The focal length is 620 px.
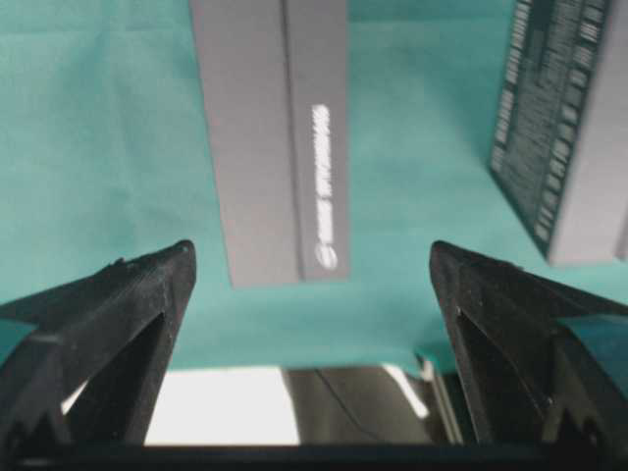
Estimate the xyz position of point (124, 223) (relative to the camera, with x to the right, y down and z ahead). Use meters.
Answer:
(-0.101, -0.004, 0.351)

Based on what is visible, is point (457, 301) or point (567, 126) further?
point (567, 126)

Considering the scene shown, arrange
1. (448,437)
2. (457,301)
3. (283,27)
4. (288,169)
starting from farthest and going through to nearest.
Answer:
(448,437) > (288,169) > (283,27) > (457,301)

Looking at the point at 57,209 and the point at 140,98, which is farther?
the point at 57,209

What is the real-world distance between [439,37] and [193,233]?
6.64 inches

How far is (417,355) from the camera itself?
1.356ft

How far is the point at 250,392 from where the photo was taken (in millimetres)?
427

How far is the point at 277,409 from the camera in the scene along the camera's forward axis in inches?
17.19

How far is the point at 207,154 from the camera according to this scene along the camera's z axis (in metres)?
0.330

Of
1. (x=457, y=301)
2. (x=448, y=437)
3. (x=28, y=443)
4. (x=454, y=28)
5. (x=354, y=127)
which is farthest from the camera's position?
(x=448, y=437)

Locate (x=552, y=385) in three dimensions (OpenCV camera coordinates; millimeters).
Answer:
(37, 23, 92)

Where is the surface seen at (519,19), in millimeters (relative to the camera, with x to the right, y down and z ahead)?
(104, -102, 299)

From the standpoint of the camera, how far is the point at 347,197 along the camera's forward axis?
248 mm

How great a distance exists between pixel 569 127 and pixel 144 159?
8.16 inches

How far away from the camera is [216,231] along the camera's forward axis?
35.7 cm

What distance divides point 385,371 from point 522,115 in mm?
197

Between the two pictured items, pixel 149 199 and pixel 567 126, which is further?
pixel 149 199

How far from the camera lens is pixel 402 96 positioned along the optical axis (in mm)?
322

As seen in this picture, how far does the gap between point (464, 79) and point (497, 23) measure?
31 millimetres

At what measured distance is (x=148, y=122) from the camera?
31.9 cm

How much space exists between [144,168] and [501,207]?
204mm

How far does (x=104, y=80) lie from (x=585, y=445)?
0.912 ft

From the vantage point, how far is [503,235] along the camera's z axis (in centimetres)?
37.6
